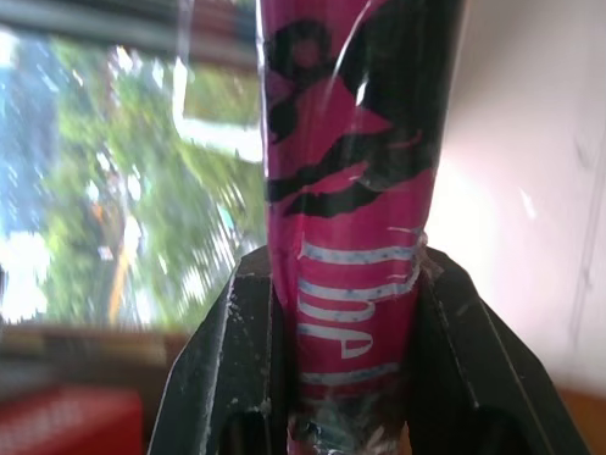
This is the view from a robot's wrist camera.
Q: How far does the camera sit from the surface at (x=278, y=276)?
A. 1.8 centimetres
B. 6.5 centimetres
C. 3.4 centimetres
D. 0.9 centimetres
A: B
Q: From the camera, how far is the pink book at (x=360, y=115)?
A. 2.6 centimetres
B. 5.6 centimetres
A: B
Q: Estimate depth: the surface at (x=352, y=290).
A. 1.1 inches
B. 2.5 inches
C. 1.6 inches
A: B
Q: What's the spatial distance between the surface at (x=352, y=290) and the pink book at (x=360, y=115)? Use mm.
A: 22 millimetres.
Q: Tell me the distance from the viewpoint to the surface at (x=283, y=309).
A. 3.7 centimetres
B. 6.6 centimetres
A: B
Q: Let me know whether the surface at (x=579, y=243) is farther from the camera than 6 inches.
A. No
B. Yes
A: B
